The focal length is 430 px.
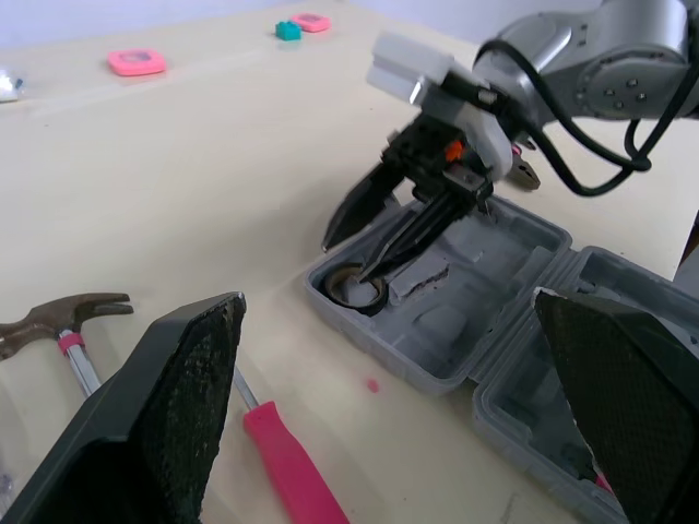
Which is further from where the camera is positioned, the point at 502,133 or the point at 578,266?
the point at 578,266

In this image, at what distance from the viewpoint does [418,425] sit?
235mm

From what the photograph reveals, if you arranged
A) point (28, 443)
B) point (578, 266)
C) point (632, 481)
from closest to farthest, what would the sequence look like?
1. point (632, 481)
2. point (28, 443)
3. point (578, 266)

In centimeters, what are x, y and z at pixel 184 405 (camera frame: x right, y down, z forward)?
(-2.7, 2.3, 6.8)

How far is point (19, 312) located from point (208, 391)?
10.10 inches

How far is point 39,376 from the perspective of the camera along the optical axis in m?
0.231

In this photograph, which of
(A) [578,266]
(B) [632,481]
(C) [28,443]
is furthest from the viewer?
(A) [578,266]

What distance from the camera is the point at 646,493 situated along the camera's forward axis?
6.6 centimetres

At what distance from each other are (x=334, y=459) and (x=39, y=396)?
158 millimetres

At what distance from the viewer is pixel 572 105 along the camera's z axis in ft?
0.837

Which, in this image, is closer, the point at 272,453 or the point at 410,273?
the point at 272,453

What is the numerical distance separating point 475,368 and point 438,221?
0.296ft

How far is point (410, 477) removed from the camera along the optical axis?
0.703 ft

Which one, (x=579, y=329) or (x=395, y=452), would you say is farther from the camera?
(x=395, y=452)

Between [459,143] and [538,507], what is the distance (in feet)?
0.653

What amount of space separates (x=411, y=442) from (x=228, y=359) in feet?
0.546

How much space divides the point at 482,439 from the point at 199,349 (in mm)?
202

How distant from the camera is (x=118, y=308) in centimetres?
26.1

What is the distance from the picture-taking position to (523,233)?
357mm

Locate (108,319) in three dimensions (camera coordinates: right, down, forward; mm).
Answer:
(-149, 35, 262)

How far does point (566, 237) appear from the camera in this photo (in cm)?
33.5

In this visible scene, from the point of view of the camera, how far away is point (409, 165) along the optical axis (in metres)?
0.269

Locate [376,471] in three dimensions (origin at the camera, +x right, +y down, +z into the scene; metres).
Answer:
(0.013, 0.105, 0.215)
